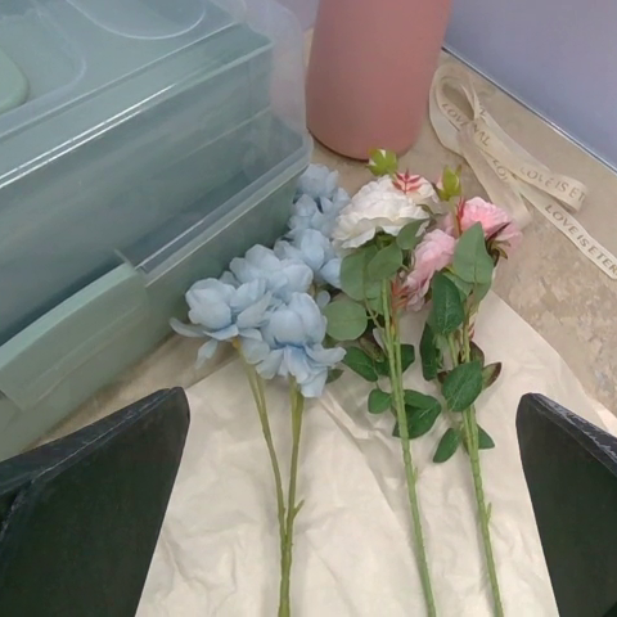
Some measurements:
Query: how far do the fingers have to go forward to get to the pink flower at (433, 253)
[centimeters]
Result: 25.4 centimeters
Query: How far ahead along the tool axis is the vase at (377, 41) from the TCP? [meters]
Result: 0.389 meters
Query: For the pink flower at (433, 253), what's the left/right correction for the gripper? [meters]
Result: Right: 0.052 meters
